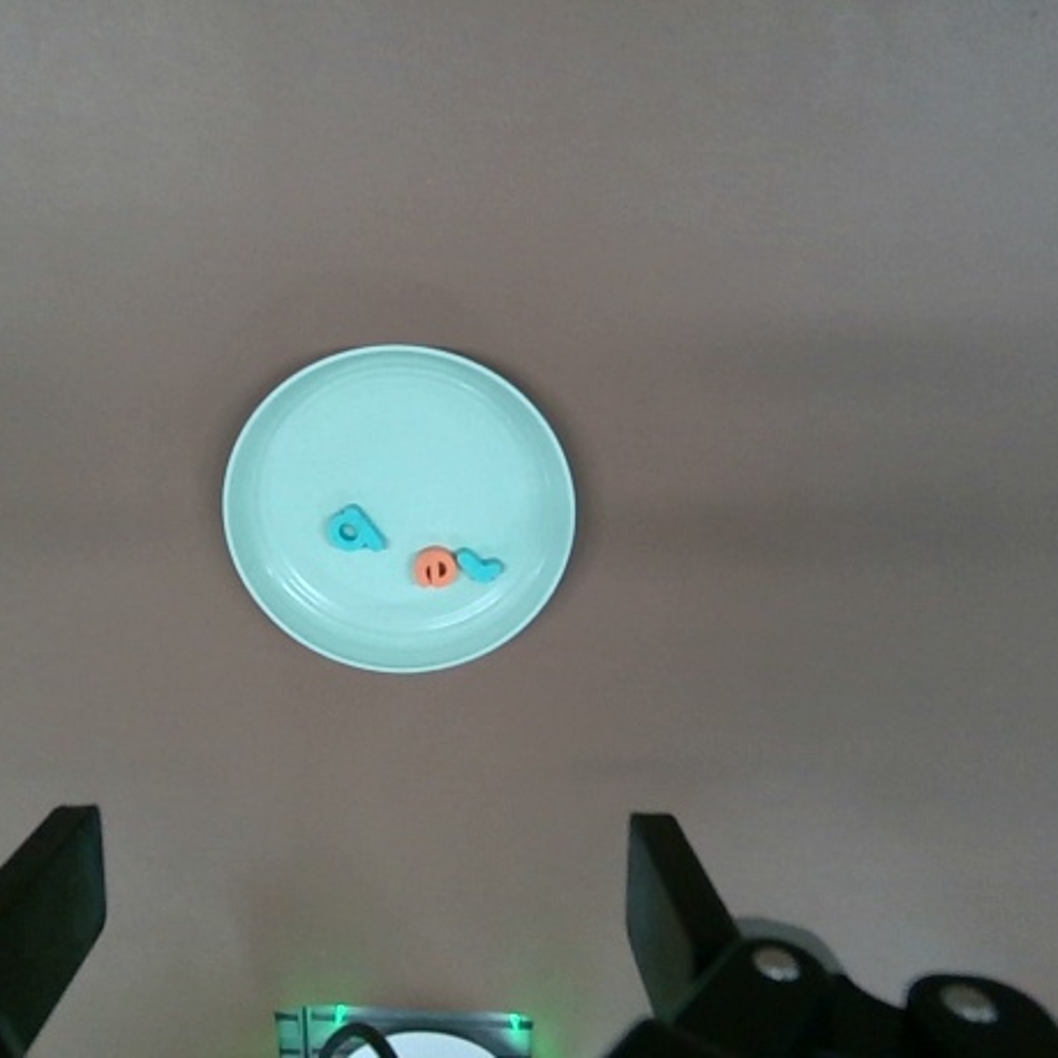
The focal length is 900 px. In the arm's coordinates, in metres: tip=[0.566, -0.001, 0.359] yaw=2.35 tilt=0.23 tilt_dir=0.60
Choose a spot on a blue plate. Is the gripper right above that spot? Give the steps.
Blue plate: at (410, 435)
Going straight down, the gripper lands at: (432, 400)
Gap right in the image ~ -0.013 m
Gap up in the image ~ -0.021 m
Image right, in the arm's axes = (cos(yaw), sin(yaw)) = (cos(2.35), sin(2.35)) = (-0.703, 0.711)
Image up, in the arm's axes = (-sin(yaw), cos(yaw)) = (-0.711, -0.703)
Move = gap right * image right + gap up * image up = -0.013 * (-0.703, 0.711) + (-0.021) * (-0.711, -0.703) = (0.024, 0.006) m
Target = tip + move = (0.566, -0.001) + (0.024, 0.006) = (0.590, 0.005) m
Length of the move = sqrt(0.024**2 + 0.006**2) = 0.025 m
Lined up (within 0.02 m)? 0.025 >= 0.02, so no
